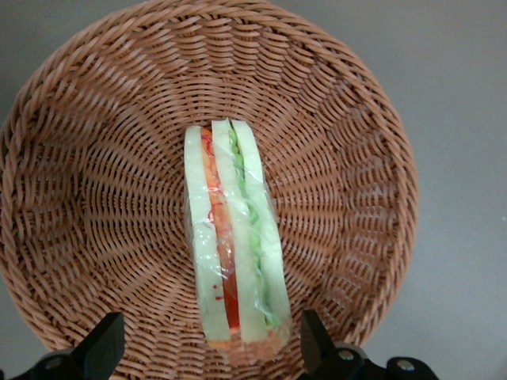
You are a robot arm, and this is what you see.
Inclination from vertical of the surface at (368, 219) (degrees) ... 26 degrees
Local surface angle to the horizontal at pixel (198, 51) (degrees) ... 60 degrees
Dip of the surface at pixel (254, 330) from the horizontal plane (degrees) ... 3 degrees
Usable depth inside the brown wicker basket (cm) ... 5.0 cm
